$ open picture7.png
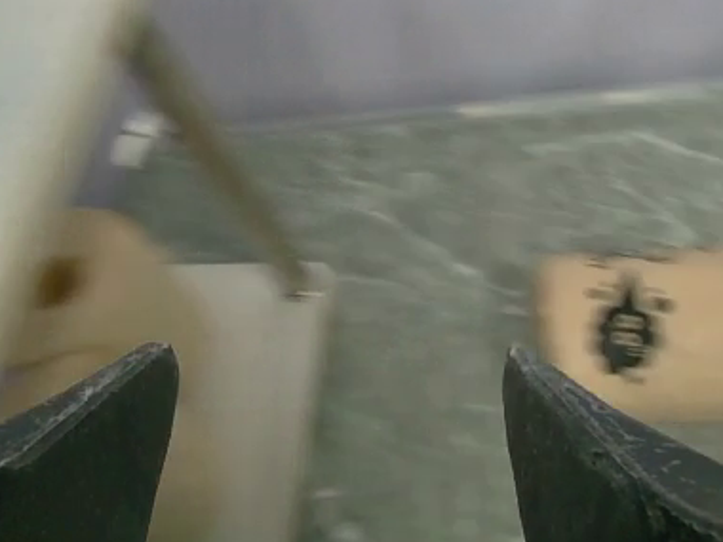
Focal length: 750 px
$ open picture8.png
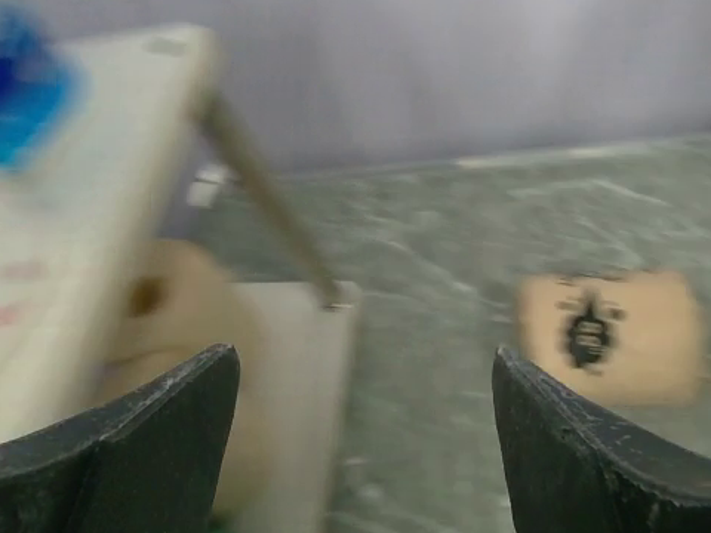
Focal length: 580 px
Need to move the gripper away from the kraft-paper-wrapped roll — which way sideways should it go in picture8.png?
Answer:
left
